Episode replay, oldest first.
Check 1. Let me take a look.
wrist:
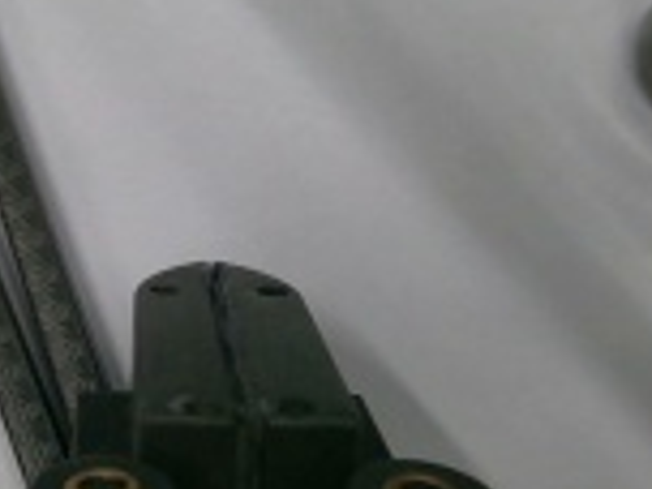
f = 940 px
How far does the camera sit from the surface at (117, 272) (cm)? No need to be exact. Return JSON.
{"answer_cm": 11}
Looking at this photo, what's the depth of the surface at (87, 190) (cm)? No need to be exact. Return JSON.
{"answer_cm": 11}
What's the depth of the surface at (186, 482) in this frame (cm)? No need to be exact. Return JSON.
{"answer_cm": 7}
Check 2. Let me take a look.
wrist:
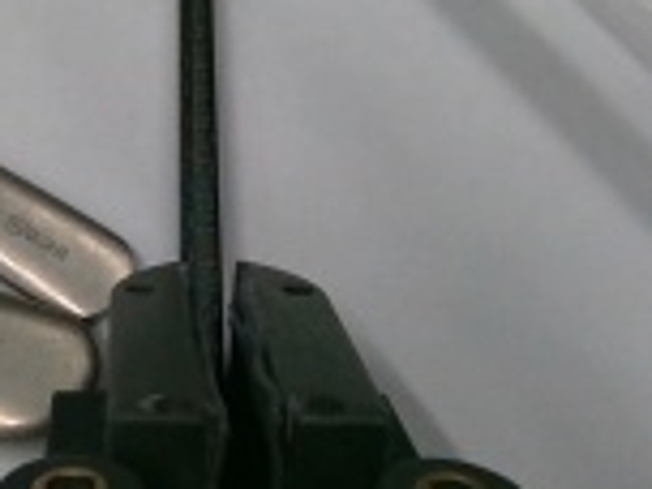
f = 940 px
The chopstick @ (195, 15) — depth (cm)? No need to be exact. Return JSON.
{"answer_cm": 13}
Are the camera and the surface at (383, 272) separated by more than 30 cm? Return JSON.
{"answer": false}
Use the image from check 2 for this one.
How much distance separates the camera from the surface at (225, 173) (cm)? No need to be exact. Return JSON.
{"answer_cm": 12}
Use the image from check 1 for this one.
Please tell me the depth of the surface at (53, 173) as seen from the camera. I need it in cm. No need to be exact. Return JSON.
{"answer_cm": 12}
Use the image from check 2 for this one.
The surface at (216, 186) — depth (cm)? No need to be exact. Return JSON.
{"answer_cm": 12}
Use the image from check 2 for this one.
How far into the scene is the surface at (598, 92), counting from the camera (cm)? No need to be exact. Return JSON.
{"answer_cm": 14}
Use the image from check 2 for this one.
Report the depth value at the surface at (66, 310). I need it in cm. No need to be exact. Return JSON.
{"answer_cm": 11}
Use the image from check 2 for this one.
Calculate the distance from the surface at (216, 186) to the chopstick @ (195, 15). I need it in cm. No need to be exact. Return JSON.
{"answer_cm": 3}
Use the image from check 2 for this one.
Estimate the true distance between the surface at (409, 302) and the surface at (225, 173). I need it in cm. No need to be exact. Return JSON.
{"answer_cm": 3}
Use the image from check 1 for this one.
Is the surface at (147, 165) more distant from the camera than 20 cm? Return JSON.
{"answer": false}
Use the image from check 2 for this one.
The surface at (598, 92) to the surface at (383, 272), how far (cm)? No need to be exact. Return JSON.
{"answer_cm": 4}
